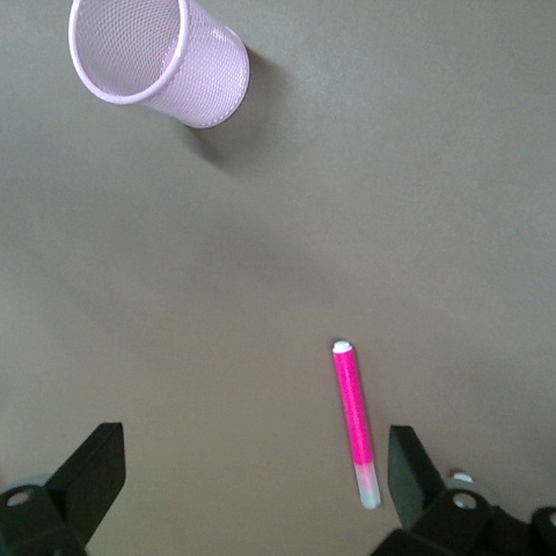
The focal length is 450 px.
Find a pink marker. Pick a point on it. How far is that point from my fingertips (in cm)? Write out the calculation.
Where the fingertips would meet: pixel (256, 452), depth ≈ 16.4 cm
Pink marker: pixel (357, 424), depth ≈ 34.5 cm
Forward = object depth − fingertip depth = 34.5 − 16.4 = 18.1 cm
Right of the fingertips ≈ 6.6 cm
Down from the fingertips ≈ 4.7 cm
Distance = √(forward² + right² + down²) = √(18.1² + 6.6² + 4.7²) = 19.8 cm
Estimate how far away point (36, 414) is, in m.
0.48
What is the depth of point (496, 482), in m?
0.32
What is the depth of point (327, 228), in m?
0.34
